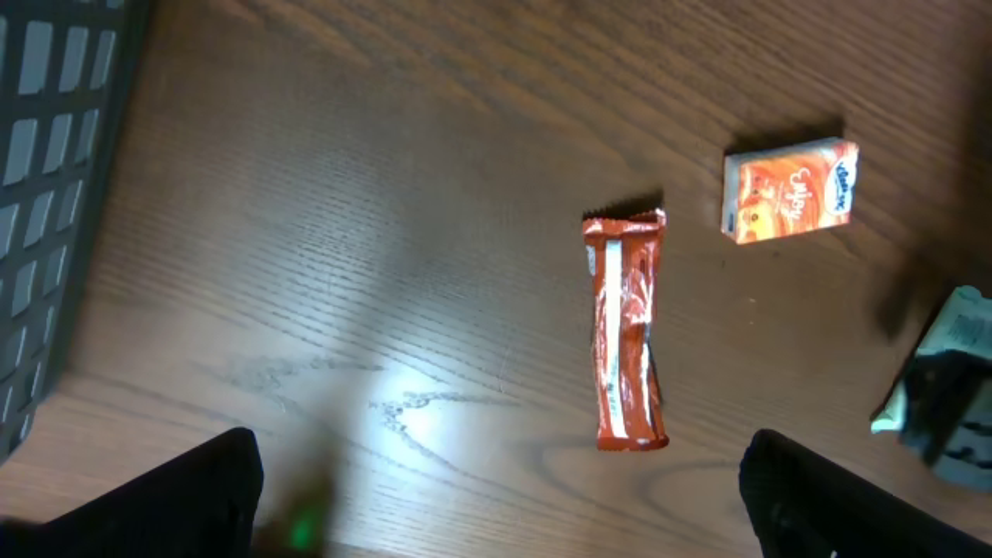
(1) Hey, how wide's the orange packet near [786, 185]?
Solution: 5.2 cm
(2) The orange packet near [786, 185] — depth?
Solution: 29.7 cm
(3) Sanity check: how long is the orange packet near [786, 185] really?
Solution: 7.5 cm
